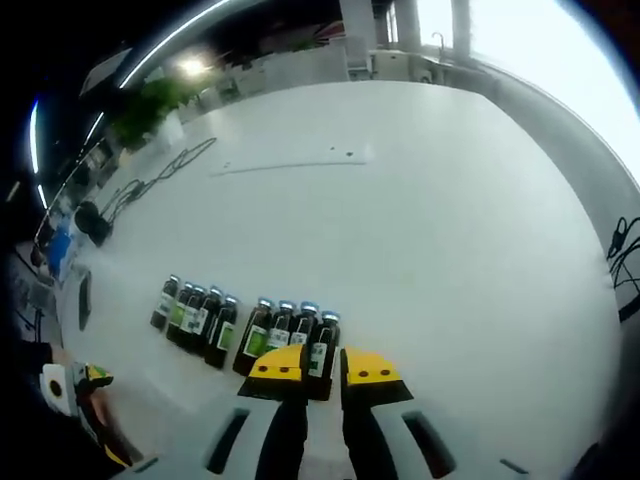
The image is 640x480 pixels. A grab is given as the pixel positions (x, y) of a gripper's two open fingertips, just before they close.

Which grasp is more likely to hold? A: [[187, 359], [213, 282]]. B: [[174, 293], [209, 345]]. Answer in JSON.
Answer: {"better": "A", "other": "finger_hits_object"}

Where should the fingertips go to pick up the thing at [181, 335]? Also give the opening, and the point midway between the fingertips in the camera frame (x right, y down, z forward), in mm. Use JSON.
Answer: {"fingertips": [[186, 358], [221, 282]], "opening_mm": 90, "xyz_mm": [-127, 74, 171]}

